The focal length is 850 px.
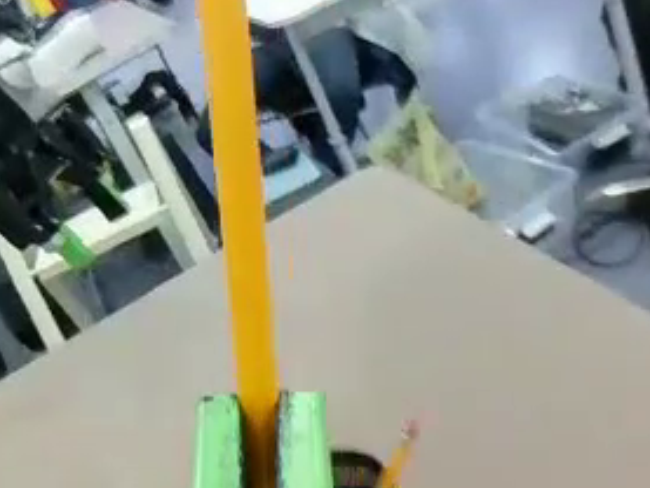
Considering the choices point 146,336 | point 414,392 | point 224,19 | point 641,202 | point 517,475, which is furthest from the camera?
point 641,202

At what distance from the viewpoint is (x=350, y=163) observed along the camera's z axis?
6.547 ft

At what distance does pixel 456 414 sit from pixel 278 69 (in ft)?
6.84

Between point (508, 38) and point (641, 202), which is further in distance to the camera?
point (508, 38)

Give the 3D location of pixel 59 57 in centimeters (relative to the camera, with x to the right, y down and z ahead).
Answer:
(-18.9, -13.6, 58.5)

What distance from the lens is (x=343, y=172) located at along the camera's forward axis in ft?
6.57

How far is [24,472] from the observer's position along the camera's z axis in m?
0.70

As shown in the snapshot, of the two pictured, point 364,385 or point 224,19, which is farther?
point 364,385

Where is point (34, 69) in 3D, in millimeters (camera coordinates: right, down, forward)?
(-206, -126, 577)

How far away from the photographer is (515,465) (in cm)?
51.4

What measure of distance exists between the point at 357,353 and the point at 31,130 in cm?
30.6

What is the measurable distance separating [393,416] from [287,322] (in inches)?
7.20

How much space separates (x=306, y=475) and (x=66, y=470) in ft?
2.06

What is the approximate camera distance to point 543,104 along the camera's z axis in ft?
8.10

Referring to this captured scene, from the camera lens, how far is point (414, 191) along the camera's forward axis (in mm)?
865

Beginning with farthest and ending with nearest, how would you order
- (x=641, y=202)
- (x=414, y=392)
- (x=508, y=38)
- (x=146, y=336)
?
(x=508, y=38) > (x=641, y=202) > (x=146, y=336) > (x=414, y=392)

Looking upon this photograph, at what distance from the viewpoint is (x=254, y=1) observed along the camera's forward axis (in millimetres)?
2017

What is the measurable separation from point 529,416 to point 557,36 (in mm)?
2827

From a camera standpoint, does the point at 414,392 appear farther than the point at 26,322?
No

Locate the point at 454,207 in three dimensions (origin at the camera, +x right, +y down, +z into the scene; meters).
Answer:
(0.123, -0.035, 0.806)

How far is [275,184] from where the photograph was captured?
2006 mm

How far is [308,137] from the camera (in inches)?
94.96

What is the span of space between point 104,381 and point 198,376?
11.5cm
